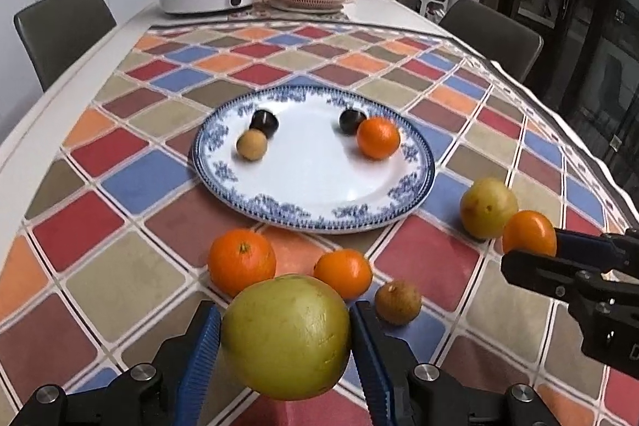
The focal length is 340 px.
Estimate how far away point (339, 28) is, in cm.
62.0
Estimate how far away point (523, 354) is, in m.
0.175
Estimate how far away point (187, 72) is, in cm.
42.9
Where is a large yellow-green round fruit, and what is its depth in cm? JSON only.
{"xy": [287, 337], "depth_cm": 9.8}
